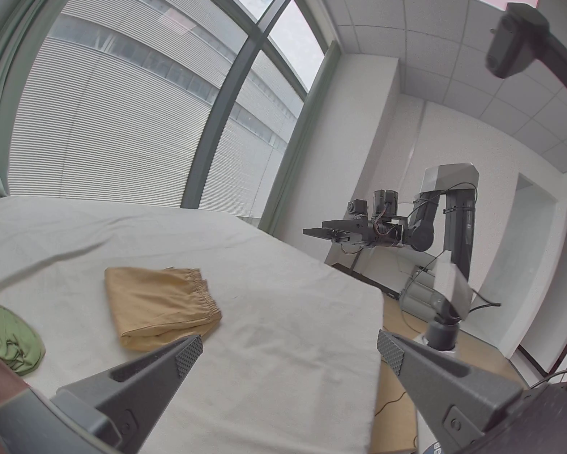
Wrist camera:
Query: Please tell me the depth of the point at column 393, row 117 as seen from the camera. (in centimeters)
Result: 231.7 cm
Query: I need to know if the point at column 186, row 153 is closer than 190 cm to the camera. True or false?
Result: true
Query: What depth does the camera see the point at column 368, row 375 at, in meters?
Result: 0.369 m
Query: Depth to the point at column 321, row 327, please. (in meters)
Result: 0.521 m
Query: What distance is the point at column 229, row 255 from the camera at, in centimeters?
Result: 80.7 cm
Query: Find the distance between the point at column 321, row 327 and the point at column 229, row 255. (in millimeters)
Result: 494 mm
